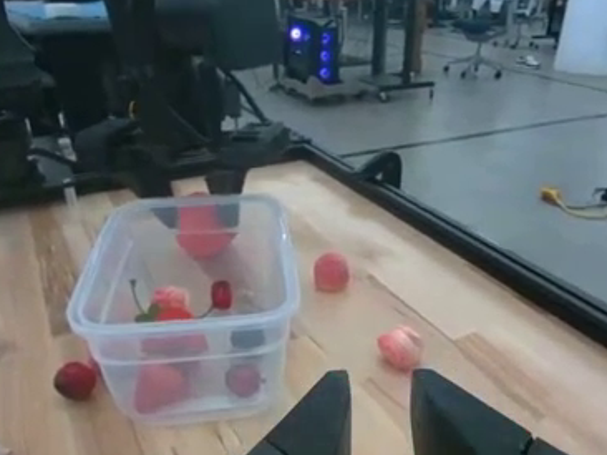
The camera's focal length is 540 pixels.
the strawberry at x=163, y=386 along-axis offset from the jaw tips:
16.7 cm
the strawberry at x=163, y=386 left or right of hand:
left
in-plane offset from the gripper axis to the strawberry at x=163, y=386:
10.2 cm left and 9.6 cm down
